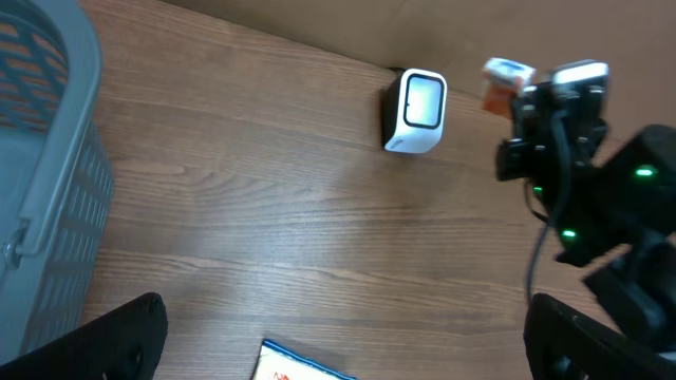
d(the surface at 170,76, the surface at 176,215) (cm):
21
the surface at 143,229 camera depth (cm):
44
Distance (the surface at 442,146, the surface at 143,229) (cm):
52
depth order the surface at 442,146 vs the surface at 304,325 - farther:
surface at 442,146
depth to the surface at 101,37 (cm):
47
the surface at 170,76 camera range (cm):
50
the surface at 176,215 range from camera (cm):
46
